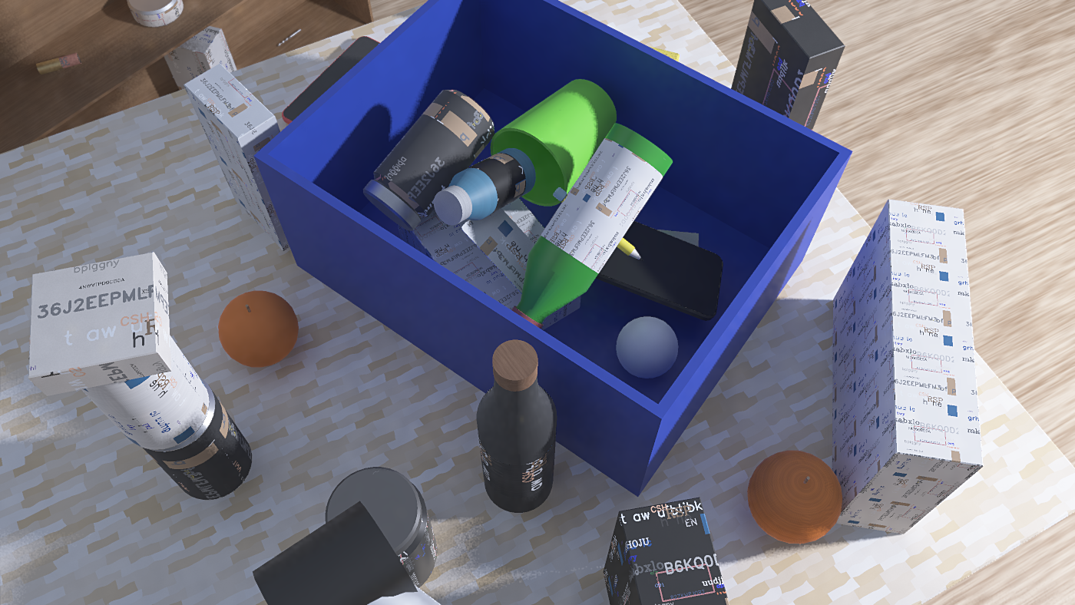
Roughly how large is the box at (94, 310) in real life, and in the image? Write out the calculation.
True span ≈ 8.1 cm
Endpoints: (86, 264), (108, 383)
Apparent span = √((108 − 86)² + (383 − 264)²) = 121 px
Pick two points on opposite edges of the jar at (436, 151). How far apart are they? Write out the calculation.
True span ≈ 12.8 cm
Endpoints: (384, 214), (476, 103)
Apparent span = √((476 − 384)² + (214 − 103)²) = 144 px
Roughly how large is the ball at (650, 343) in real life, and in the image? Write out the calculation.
True span ≈ 5.4 cm
Endpoints: (625, 369), (669, 325)
Apparent span = √((669 − 625)² + (369 − 325)²) = 62 px
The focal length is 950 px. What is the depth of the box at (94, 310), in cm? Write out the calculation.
Distance from the camera = focal length × true span / apparent span = 950 × 8.1 / 121 = 63.6 cm
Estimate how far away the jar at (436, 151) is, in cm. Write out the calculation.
Distance from the camera = focal length × true span / apparent span = 950 × 12.8 / 144 = 84.4 cm
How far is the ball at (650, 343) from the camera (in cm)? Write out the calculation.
Distance from the camera = focal length × true span / apparent span = 950 × 5.4 / 62 = 82.7 cm
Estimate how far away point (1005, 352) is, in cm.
159.7
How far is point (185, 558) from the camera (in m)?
0.787
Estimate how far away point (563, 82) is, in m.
0.952
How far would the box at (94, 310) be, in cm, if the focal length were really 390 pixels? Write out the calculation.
Distance from the camera = focal length × true span / apparent span = 390 × 8.1 / 121 = 26.1 cm
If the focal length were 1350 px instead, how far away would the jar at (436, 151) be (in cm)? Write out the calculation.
Distance from the camera = focal length × true span / apparent span = 1350 × 12.8 / 144 = 120.0 cm
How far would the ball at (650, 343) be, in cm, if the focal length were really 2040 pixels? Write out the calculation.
Distance from the camera = focal length × true span / apparent span = 2040 × 5.4 / 62 = 177.7 cm
